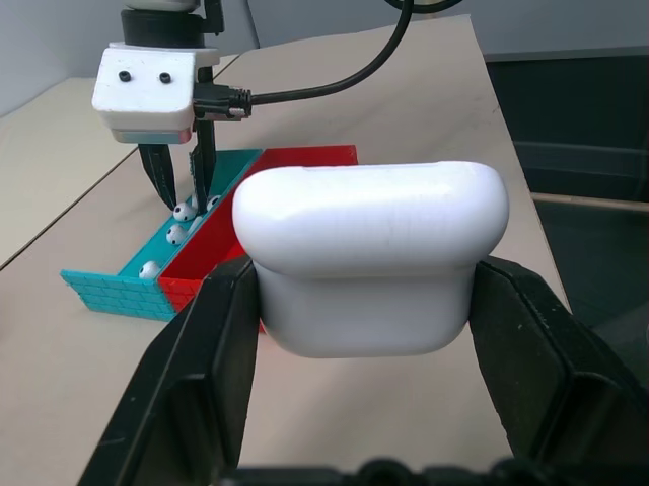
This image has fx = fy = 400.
Operator: How far apart are the white case at (370, 254) and the spot at (121, 264) in real space, point to point?
Robot: 248 mm.
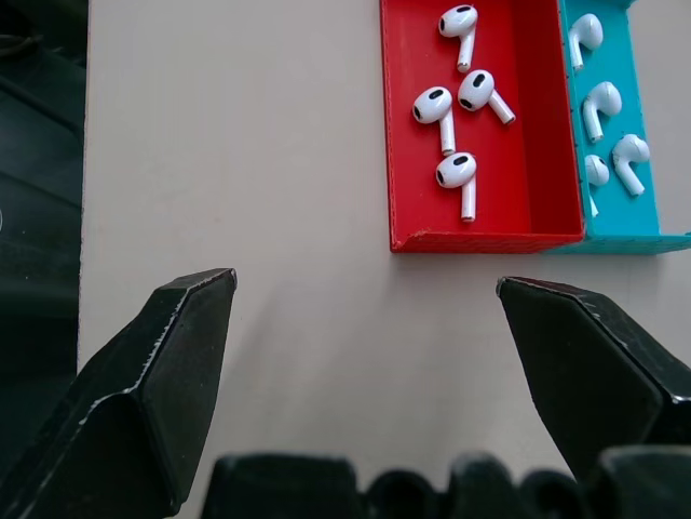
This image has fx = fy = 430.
Operator: How far apart are the tray at (475, 235) and the spot at (208, 227) in real space, point to point?
Robot: 102 mm.
